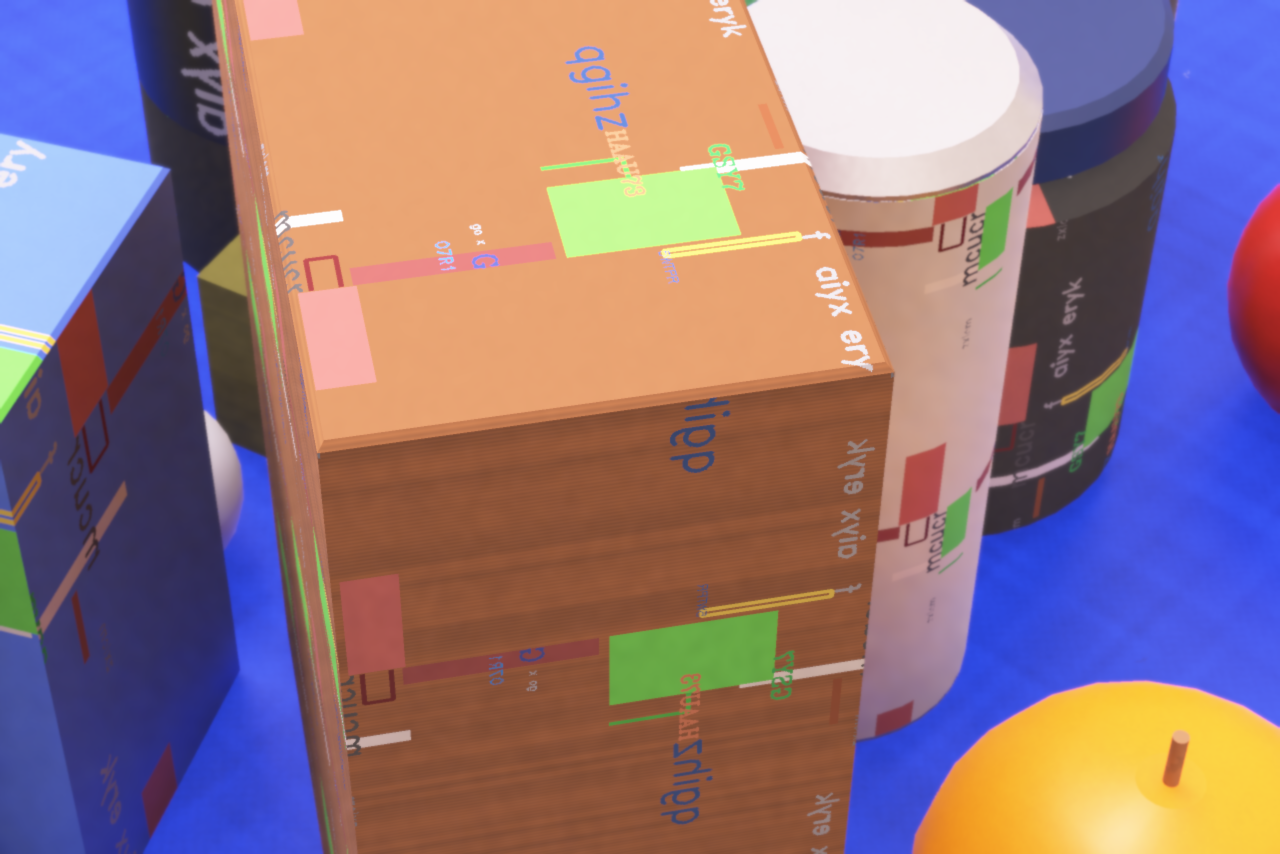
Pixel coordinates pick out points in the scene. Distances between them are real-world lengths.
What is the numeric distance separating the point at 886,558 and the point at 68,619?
0.436 feet

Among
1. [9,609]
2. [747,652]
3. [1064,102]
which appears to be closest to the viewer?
[747,652]

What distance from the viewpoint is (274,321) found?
1.077 ft

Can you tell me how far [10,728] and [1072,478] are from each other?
206 mm

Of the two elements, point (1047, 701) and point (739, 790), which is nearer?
point (739, 790)

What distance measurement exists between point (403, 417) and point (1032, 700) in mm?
262

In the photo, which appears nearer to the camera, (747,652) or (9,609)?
(747,652)

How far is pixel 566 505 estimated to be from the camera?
0.886ft

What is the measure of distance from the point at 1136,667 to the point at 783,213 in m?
0.245

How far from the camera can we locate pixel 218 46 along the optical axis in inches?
16.04

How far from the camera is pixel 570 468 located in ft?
0.874

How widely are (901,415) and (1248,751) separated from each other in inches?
2.90

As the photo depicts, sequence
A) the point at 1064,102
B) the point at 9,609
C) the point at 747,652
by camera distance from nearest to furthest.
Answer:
the point at 747,652 < the point at 9,609 < the point at 1064,102

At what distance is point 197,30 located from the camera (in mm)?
530

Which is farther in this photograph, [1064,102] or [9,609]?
[1064,102]

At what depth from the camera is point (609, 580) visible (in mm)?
279

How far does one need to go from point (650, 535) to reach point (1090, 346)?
236mm

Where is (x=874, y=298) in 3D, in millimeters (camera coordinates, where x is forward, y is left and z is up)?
(412, -35, 19)

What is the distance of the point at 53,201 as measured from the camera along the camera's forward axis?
1.353 ft

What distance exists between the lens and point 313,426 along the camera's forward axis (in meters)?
0.260

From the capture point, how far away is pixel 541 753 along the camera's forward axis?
29.6cm

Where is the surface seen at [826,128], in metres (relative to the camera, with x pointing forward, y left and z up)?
(0.403, -0.027, 0.044)

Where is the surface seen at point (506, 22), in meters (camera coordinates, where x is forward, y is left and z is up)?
(0.305, 0.015, 0.045)
